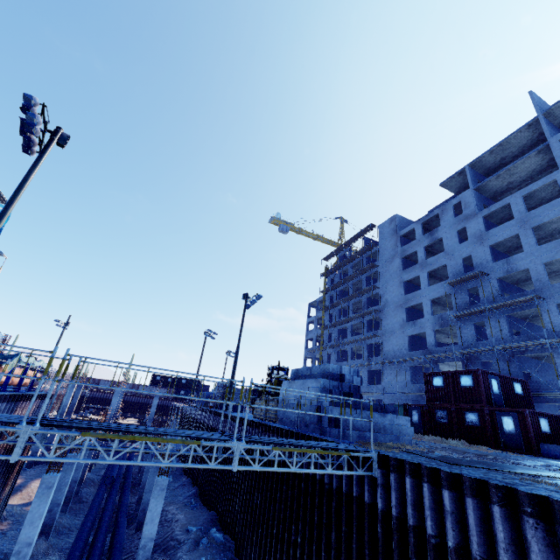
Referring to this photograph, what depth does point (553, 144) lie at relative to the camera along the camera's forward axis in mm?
27797

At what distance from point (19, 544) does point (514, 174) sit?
49057 mm

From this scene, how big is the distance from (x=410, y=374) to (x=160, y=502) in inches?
1231

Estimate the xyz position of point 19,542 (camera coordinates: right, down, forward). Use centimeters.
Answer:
(-1112, 1123, 1196)

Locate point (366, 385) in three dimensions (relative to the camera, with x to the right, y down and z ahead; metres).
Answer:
(12.99, 15.89, 42.19)

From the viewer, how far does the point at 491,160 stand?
35.4 metres

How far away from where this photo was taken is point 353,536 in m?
7.73

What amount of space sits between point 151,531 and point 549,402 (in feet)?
97.9

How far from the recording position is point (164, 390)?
65.8 metres

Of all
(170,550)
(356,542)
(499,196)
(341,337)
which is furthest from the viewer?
(341,337)

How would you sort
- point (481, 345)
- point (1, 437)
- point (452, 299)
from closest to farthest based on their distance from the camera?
point (1, 437) < point (481, 345) < point (452, 299)

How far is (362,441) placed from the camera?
10.6m

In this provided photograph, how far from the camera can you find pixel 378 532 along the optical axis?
7090 mm

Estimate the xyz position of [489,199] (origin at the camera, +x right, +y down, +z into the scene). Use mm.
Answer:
(26897, -10388, 35938)

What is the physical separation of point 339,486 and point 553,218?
104 ft

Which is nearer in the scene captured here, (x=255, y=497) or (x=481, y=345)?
(x=255, y=497)

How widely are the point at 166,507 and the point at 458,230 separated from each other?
134 feet

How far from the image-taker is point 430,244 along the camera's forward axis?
38.8m

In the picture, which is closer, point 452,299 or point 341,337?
point 452,299

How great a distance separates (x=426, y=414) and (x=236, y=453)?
2312 centimetres

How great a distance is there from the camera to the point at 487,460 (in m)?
10.1

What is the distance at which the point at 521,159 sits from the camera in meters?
30.5

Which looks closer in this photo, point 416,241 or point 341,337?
point 416,241
